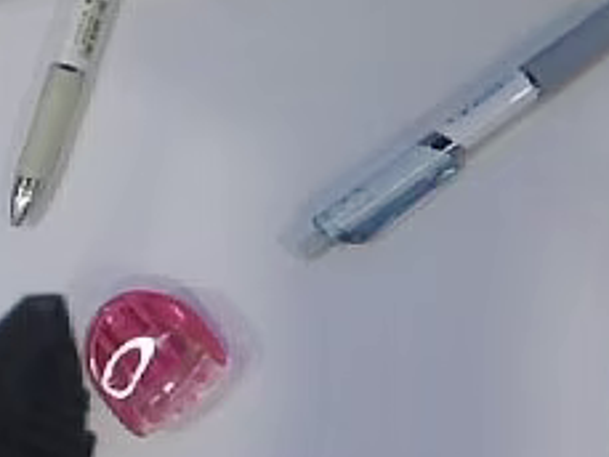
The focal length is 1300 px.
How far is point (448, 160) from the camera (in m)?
0.416
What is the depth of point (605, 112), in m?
0.424
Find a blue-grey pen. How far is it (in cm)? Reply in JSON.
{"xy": [437, 158], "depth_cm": 41.5}
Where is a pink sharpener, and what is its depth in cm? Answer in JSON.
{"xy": [158, 362], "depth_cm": 40.0}
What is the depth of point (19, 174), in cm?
43.1
